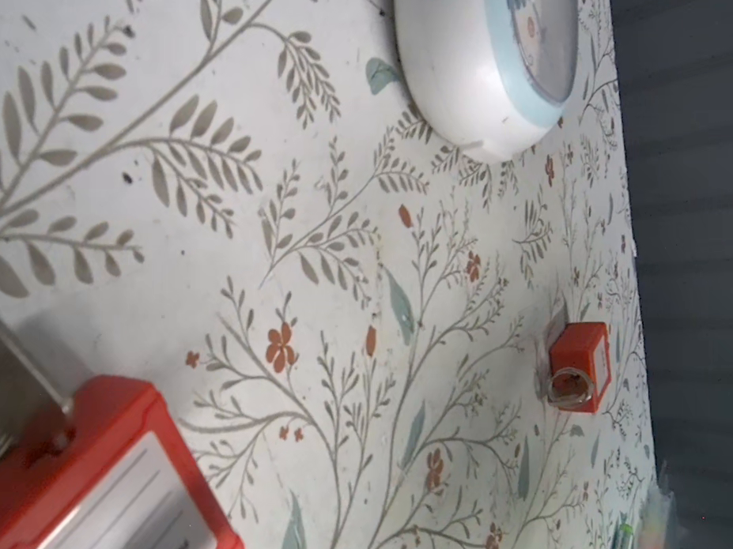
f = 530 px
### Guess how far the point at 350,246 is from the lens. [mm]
185 mm

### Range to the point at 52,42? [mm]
99 mm

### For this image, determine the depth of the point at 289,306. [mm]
156 mm

